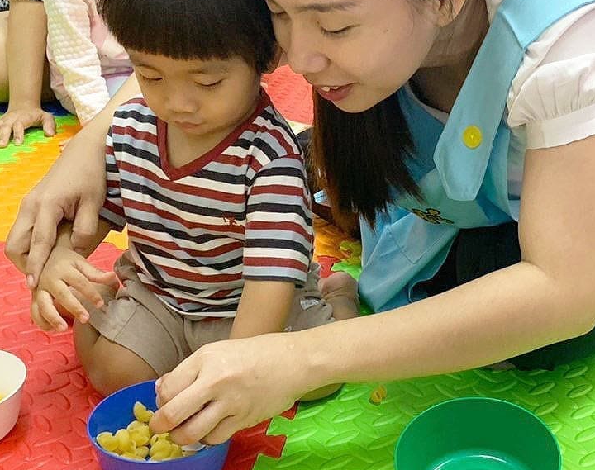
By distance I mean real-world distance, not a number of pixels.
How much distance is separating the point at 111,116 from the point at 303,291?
31 cm

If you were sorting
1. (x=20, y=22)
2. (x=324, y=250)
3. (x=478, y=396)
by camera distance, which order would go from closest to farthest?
(x=478, y=396), (x=324, y=250), (x=20, y=22)

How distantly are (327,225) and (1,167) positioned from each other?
68 centimetres

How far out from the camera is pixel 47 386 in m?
1.03

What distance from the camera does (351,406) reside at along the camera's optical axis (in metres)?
0.98

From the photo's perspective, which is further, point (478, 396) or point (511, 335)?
point (478, 396)

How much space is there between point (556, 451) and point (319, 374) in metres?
0.22

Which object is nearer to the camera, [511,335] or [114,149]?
[511,335]

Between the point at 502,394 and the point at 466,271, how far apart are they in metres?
0.15

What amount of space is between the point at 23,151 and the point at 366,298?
0.94 m

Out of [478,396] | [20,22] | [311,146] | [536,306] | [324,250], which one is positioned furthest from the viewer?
[20,22]

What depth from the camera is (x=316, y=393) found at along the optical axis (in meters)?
0.98

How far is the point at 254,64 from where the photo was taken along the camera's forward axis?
2.85 ft

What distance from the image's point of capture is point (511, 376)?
1032 millimetres

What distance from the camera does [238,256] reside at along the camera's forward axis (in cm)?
96

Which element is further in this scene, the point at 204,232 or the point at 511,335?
the point at 204,232

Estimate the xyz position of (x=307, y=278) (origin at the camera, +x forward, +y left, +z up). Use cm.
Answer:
(102, -1, -5)

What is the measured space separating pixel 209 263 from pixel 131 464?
9.5 inches

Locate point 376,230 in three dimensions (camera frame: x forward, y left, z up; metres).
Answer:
(1.21, -0.11, 0.01)

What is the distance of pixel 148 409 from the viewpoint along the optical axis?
90 cm

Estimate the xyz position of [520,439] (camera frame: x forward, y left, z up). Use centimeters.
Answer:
(82, -21, -19)

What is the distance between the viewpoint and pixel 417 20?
74 cm

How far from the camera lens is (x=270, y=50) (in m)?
0.87
